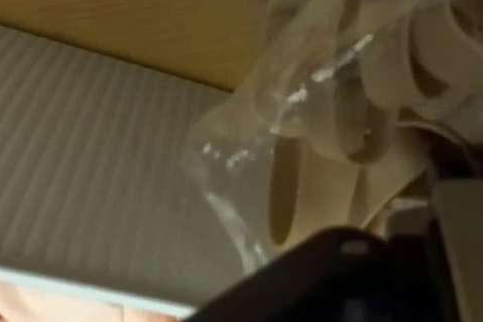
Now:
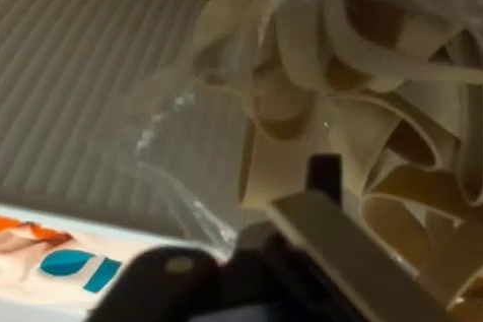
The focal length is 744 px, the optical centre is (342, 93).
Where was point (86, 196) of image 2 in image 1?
[64, 261]
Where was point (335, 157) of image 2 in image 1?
moved
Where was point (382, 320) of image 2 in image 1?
on the gripper
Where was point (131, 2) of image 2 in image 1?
[91, 72]
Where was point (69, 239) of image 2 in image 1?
out of view
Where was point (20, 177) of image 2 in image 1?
out of view
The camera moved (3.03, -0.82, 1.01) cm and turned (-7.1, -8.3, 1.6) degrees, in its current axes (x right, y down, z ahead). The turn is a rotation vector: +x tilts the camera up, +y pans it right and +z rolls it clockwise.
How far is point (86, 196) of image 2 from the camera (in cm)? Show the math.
In image 1: (64, 261)
Lens distortion: small
Corrected for the turn = (64, 261) rotated by (7.1, 8.3, -1.6) degrees = (189, 167)
Shift in x = 189 - 86 = 103 px
Pixels from centre = 189 - 342 = -153 px
Depth = (focal length × move right - pixels from centre × move ahead) / shift = (744 × 3.03 - (-153) × 1.01) / 103 = (2254.32 - (-154.53)) / 103 = 2408.85 / 103 = 23.4 cm
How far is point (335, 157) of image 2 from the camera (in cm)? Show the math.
In image 1: it moved, so can't triangulate
Depth ≈ 16.1 cm
